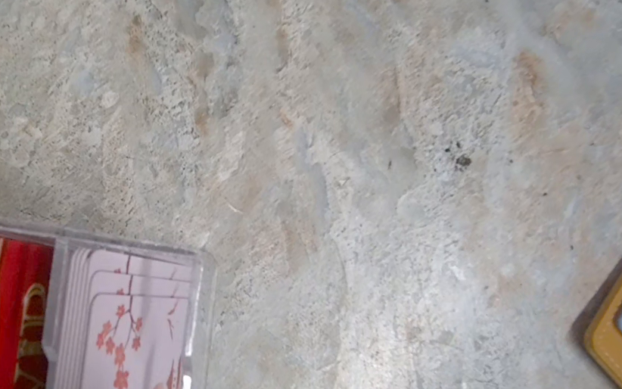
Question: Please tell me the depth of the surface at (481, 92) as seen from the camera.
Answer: 22.1 centimeters.

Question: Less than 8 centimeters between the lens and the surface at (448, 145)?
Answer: No.

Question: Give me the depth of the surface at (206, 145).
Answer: 16.9 centimeters.

